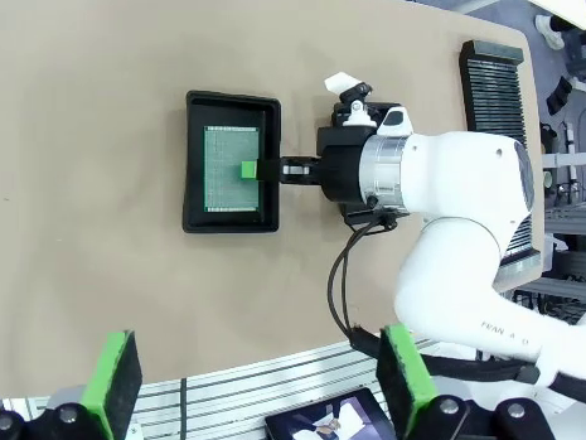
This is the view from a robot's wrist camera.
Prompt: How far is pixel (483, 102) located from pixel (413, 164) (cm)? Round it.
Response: Around 50 centimeters, point to point.

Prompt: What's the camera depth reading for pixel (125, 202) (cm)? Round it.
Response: About 57 centimeters.

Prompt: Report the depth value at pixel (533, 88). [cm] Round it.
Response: The depth is 97 centimeters.

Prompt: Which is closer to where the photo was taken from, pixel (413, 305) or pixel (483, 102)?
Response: Pixel (413, 305) is closer.

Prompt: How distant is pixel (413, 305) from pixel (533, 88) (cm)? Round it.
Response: 81 centimeters

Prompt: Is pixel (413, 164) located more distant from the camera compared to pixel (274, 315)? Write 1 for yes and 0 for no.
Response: 0

